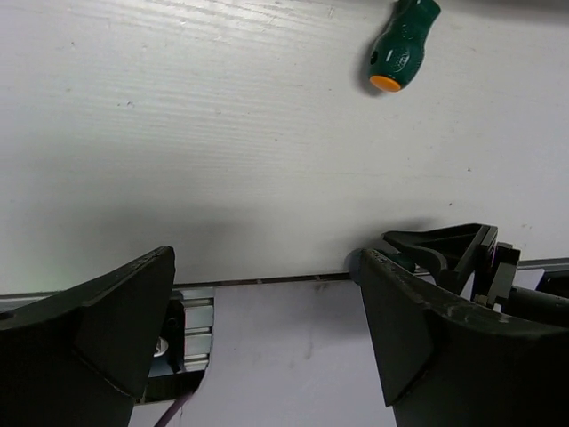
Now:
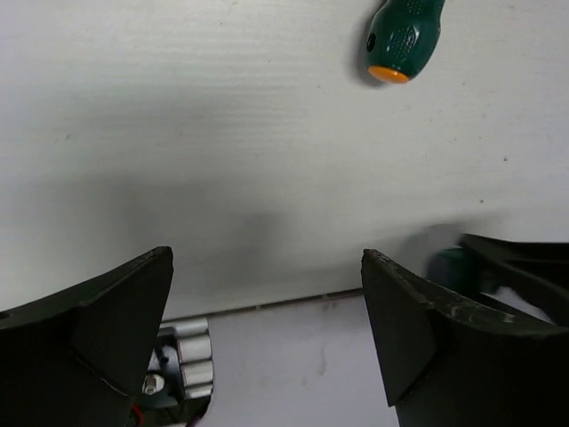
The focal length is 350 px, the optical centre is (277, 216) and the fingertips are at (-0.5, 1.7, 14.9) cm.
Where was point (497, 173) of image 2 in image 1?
[463, 180]
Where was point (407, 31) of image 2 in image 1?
[401, 50]
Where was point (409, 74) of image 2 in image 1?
[401, 83]
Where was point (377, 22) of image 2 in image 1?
[378, 44]
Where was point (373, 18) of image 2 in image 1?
[375, 42]
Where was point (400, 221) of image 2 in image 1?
[382, 216]
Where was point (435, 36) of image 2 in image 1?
[420, 57]
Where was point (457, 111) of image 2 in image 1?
[433, 124]
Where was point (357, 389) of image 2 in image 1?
[339, 378]
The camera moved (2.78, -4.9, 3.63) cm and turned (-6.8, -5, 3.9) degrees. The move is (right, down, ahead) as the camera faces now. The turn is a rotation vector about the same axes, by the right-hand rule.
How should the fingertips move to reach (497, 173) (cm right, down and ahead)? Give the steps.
Same point in image 1: (463, 180)
Lens distortion: small
With the camera's turn undone = (463, 180) rotated by (6.8, 5, -3.9) degrees = (504, 119)
Parallax in y = 119 - 173 = -54 px
Pixels from centre = 119 - 216 = -97 px
Depth = (focal length * move down - pixels from centre * move ahead) / parallax = (350 * (-4.9) - (-97) * 3.63) / (-54) = (-1715 - (-352.11)) / (-54) = -1362.89 / (-54) = 25.2 cm
Right of the camera ~ 16.0 cm
Down from the camera ~ -3.2 cm
Offset = (right, down, depth) - fingertips = (16.0, -3.2, 25.2) - (-0.5, 1.7, 14.9) = (16.5, -4.9, 10.3) cm
Between the fingers? no
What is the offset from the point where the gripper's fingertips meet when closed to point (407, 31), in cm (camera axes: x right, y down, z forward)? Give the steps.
Same point in image 1: (401, 50)
Lens distortion: small
With the camera's turn undone = (401, 50) rotated by (6.8, 5, -3.9) degrees = (432, -22)
Parallax in y = -22 - 31 = -53 px
Pixels from centre = -22 - 216 = -238 px
Depth = (focal length * move down - pixels from centre * move ahead) / parallax = (350 * (-4.9) - (-238) * 3.63) / (-53) = (-1715 - (-863.94)) / (-53) = -851.06 / (-53) = 16.1 cm
Right of the camera ~ 6.1 cm
Down from the camera ~ -8.6 cm
Offset = (right, down, depth) - fingertips = (6.1, -8.6, 16.1) - (-0.5, 1.7, 14.9) = (6.6, -10.3, 1.2) cm
Between the fingers? no
